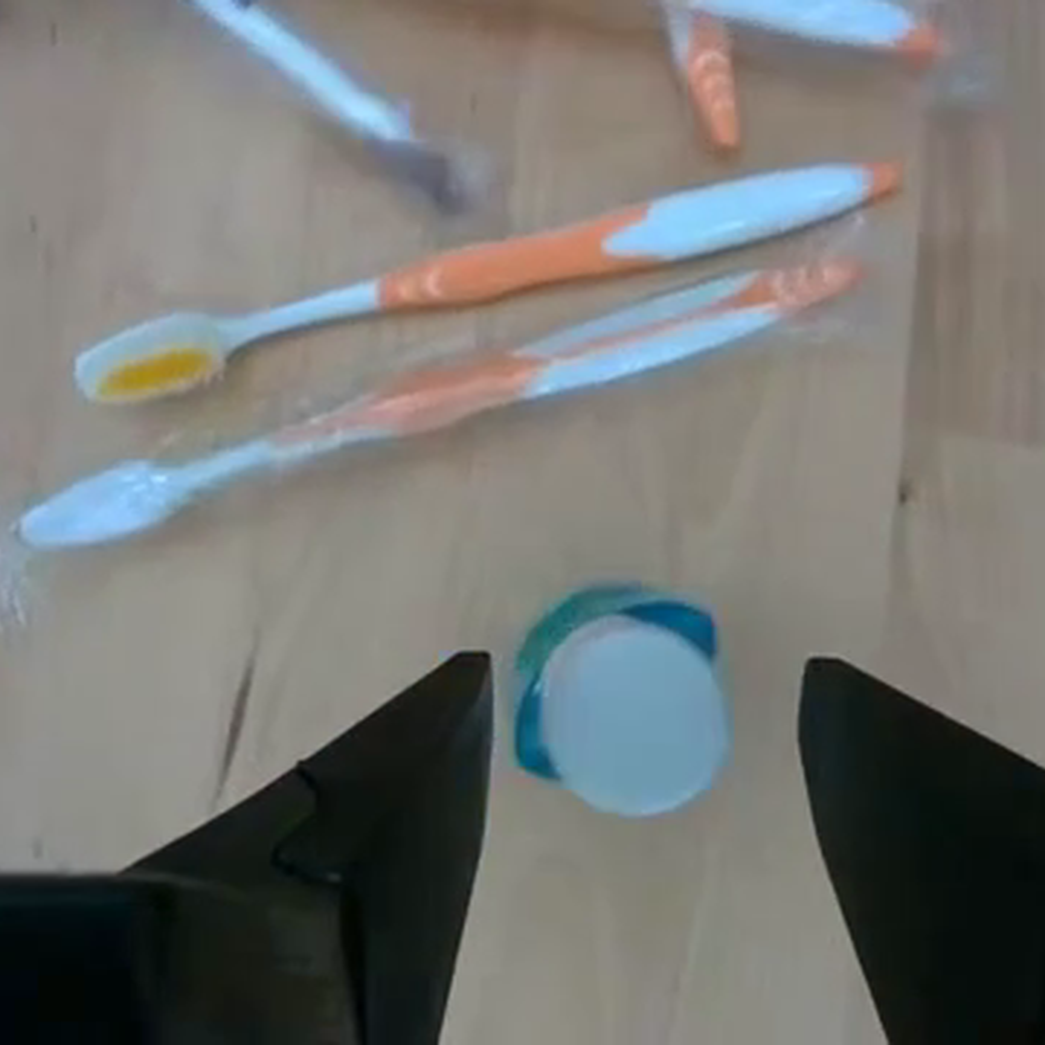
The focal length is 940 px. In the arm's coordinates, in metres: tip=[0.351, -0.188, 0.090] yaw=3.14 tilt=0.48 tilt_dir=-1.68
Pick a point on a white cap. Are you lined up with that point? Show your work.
White cap: at (619, 706)
Where the gripper would land: (639, 694)
Error right in the image: about -0.002 m
Error up in the image: about -0.001 m
Image right, in the arm's axes = (cos(yaw), sin(yaw)) = (cos(3.14), sin(3.14)) = (-1.000, 0.002)
Image up, in the arm's axes = (-sin(yaw), cos(yaw)) = (-0.002, -1.000)
Move = error right * image right + error up * image up = -0.002 * (-1.000, 0.002) + (-0.001) * (-0.002, -1.000) = (0.002, 0.001) m
Goal = tip + move = (0.351, -0.188) + (0.002, 0.001) = (0.353, -0.187) m
Distance to move = sqrt(0.002^2 + 0.001^2) = 0.002 m
Lined up (within 0.02 m)? 0.002 < 0.02, so yes
